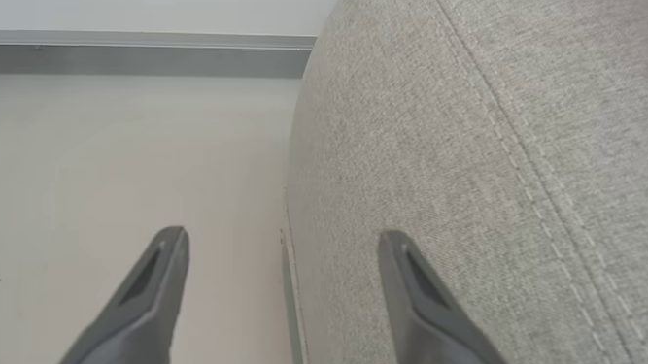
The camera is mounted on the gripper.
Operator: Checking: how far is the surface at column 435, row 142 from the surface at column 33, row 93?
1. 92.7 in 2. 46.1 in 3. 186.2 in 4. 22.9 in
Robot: 4. 22.9 in
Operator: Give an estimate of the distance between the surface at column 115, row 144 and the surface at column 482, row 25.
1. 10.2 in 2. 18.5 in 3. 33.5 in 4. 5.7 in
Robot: 2. 18.5 in
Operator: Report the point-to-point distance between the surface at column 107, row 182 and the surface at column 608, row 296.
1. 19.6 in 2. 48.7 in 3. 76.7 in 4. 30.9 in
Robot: 1. 19.6 in
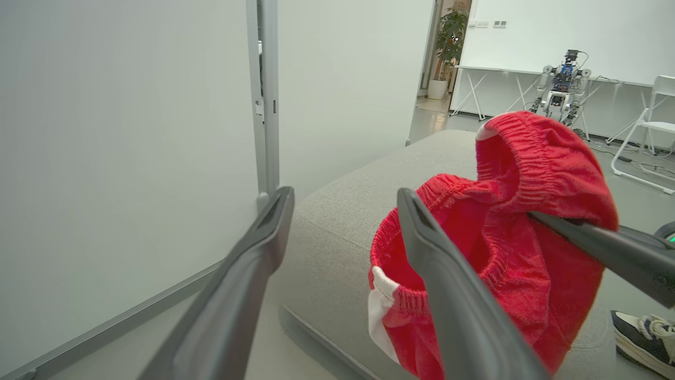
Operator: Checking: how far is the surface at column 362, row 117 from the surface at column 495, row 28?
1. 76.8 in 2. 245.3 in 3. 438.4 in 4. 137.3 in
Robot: 4. 137.3 in
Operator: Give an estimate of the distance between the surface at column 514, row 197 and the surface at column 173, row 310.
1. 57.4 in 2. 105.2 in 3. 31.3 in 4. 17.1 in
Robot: 3. 31.3 in
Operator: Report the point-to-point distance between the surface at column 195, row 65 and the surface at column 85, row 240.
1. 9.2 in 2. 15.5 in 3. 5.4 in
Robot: 2. 15.5 in
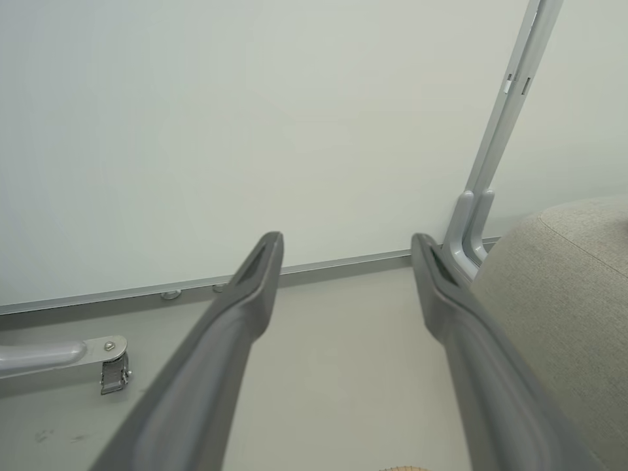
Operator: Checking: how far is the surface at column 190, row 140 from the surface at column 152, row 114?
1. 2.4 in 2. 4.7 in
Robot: 1. 2.4 in
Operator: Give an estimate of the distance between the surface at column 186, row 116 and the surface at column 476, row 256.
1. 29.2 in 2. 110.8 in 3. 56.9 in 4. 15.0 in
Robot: 1. 29.2 in
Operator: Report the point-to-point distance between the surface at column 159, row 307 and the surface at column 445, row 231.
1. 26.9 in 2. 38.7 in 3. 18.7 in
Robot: 1. 26.9 in
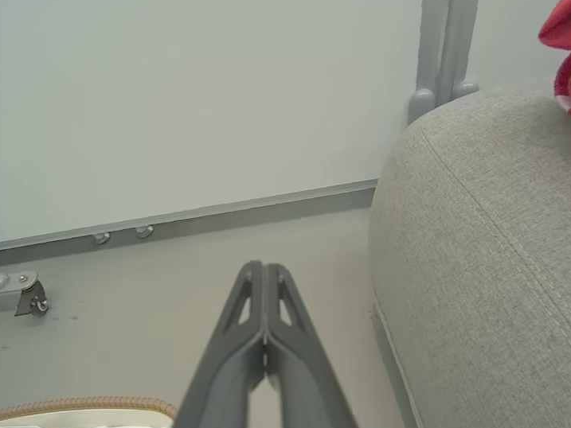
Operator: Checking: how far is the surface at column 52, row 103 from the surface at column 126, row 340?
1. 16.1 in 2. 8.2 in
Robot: 1. 16.1 in
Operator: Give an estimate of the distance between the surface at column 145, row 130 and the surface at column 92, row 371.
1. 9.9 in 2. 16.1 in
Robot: 2. 16.1 in
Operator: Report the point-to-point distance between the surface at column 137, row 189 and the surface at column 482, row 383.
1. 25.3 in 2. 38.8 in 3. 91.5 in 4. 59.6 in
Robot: 1. 25.3 in
